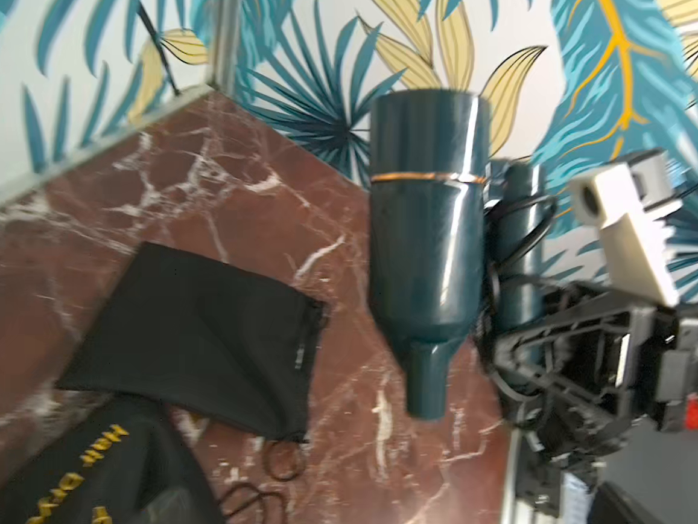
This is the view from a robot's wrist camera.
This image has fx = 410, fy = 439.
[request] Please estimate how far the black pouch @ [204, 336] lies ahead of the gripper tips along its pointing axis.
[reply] 0.325 meters
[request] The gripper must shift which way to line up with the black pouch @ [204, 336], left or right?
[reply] left
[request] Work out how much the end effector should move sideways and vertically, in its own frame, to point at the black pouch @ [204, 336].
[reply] left 0.215 meters; down 0.188 meters
